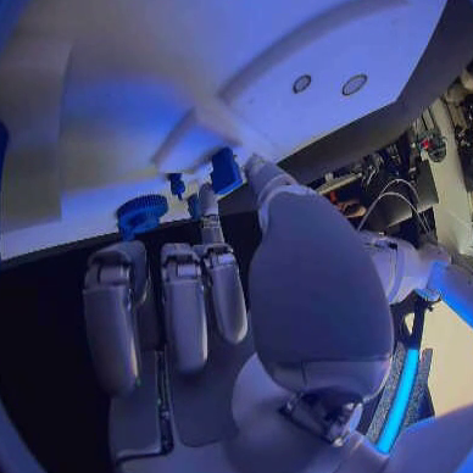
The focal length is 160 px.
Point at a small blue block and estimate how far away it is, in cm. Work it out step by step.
Location: (224, 170)
Edges: (211, 175), (238, 166)
Apparent size = √((238 − 211)² + (175 − 166)²) = 28 px
Physical size ≈ 2.3 cm
Depth = focal length × physical size / apparent size = 160 × 2.3 / 28 = 13.1 cm
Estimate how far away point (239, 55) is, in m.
0.06
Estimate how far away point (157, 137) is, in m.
0.09
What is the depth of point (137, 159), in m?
0.10
